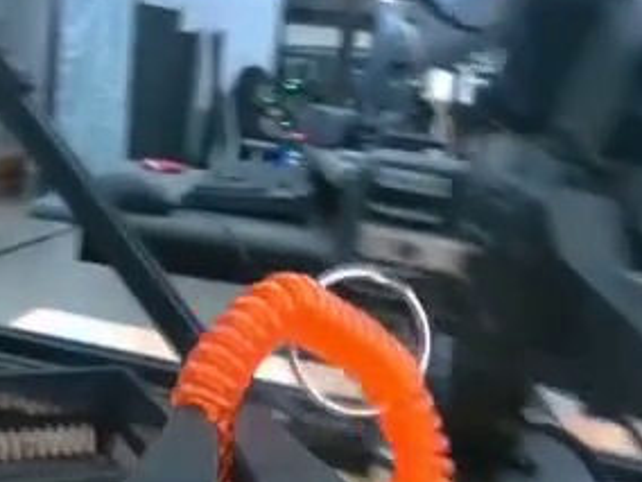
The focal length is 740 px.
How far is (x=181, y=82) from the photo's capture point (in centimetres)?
389.3

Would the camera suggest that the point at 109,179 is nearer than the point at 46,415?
No

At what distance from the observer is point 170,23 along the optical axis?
3837 millimetres

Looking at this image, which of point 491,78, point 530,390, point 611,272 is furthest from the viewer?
point 530,390

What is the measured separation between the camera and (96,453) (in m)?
0.388

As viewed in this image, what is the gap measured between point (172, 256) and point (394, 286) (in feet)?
1.854

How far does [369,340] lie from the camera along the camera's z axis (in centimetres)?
12.0

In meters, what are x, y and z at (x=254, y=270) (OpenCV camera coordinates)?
(-0.074, 0.032, 0.804)

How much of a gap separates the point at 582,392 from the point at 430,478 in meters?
0.108

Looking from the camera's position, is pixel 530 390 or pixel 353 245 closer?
pixel 353 245

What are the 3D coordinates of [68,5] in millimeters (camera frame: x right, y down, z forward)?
(-1347, -1267, 3848)

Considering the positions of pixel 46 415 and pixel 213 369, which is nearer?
pixel 213 369

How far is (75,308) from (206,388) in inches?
22.20

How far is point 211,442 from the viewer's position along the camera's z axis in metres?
0.087

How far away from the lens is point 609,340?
20.6cm

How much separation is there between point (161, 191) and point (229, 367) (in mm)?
752

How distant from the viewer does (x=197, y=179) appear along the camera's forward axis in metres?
0.933

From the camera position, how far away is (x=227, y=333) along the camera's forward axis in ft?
0.360

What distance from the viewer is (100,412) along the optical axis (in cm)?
39.0

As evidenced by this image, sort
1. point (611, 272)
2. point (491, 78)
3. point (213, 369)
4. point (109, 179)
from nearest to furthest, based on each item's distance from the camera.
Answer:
1. point (213, 369)
2. point (611, 272)
3. point (491, 78)
4. point (109, 179)

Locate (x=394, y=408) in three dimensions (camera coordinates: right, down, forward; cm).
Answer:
(1.1, 2.7, 12.1)

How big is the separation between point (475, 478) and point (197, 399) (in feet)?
1.193

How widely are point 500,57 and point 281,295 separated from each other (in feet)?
0.778
